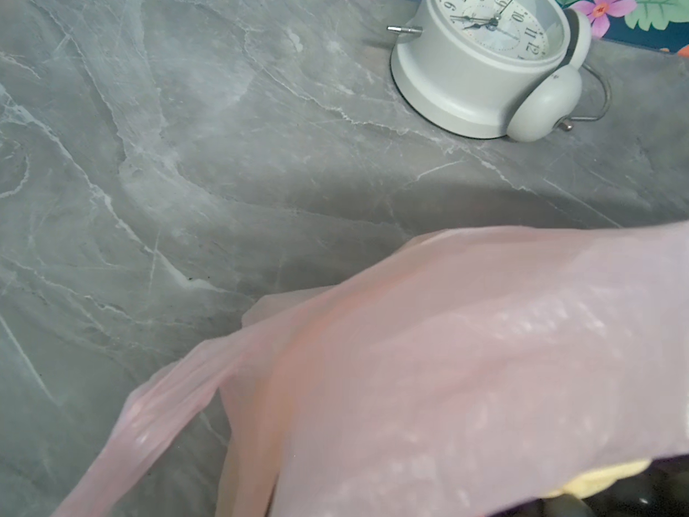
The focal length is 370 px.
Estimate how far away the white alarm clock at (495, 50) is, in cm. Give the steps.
Real size ≈ 13.7 cm
Edges: (391, 56), (589, 46)
Size in pixels = √((589 - 391)² + (56 - 46)²) = 198 px
Depth = focal length · real size / size in pixels = 370 · 13.7 / 198 = 25.6 cm
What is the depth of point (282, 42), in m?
0.287
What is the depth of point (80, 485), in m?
0.156
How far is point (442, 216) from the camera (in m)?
0.243
